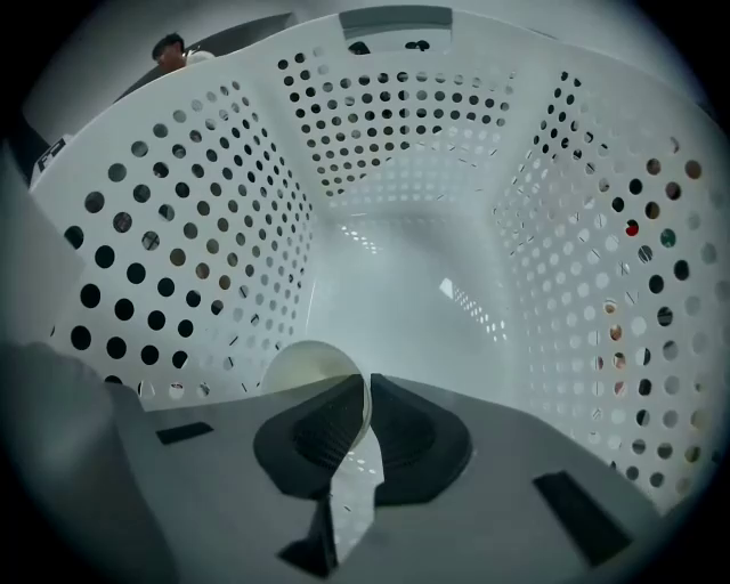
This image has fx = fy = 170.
Report the depth value at point <414, 354>. A rough figure will do.
Estimated at 152 mm.
Of the two, point <413, 204> and point <316, 161>, which is closest to the camera?
Point <316, 161> is closer.
What is the distance between point <413, 203> and point <316, 161>, measured point to point? A rough figure will do.
roughly 110 mm
Can you measure point <326, 221> to point <413, 204>? A rough figure will do.
Approximately 103 mm.
Guess how far point <459, 146> is from the lens. A rough figure will do.
About 116 mm from the camera.
